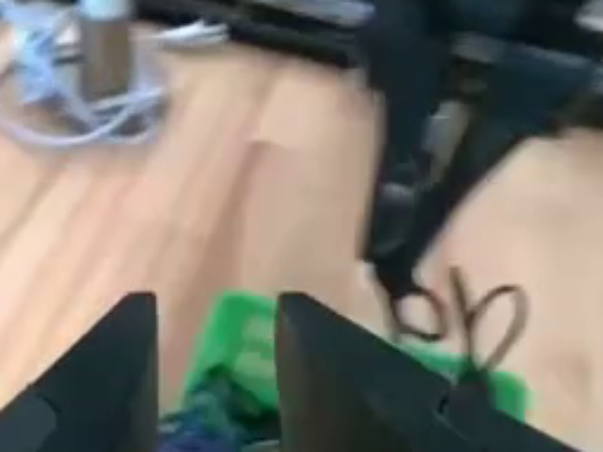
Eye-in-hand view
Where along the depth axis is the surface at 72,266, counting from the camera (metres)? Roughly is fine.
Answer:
Looks like 0.45 m.
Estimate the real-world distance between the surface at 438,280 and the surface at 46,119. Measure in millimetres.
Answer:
I get 293 mm.
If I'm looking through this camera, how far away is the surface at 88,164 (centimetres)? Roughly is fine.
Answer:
That's 52 cm.
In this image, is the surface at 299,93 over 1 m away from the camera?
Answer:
No.
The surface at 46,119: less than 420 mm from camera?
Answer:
No.
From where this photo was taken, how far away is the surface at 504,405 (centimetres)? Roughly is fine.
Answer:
38 cm from the camera.
